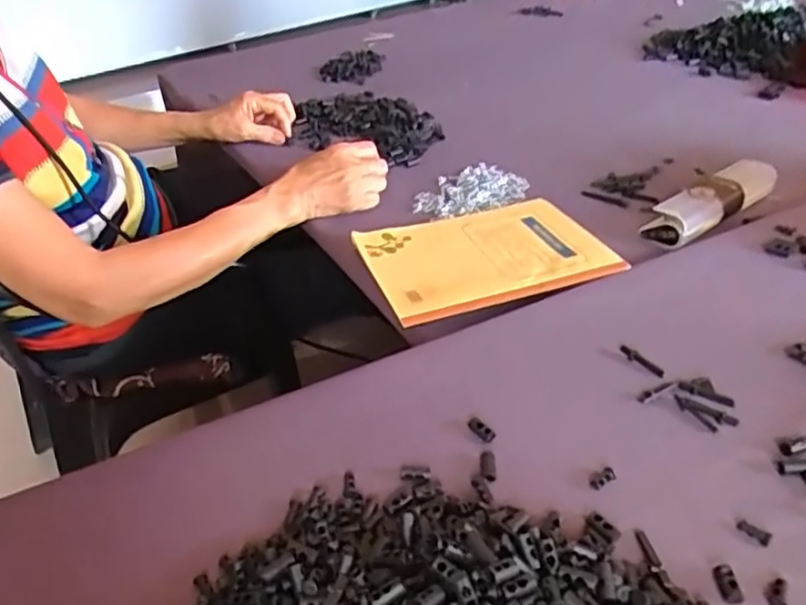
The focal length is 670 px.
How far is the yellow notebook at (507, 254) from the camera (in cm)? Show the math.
Opposite edges: (378, 287), (607, 245)
Physical size: about 21.6 cm
Size in pixels = sqrt((607 - 378)^2 + (287 - 245)^2) = 233 px
Distance = focal length * physical size / size in pixels = 670 * 21.6 / 233 = 62.1 cm
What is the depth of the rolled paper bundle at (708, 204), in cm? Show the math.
Opposite edges: (645, 239), (772, 166)
Physical size: about 14.4 cm
Size in pixels = sqrt((772 - 645)^2 + (239 - 166)^2) = 146 px
Distance = focal length * physical size / size in pixels = 670 * 14.4 / 146 = 66.1 cm
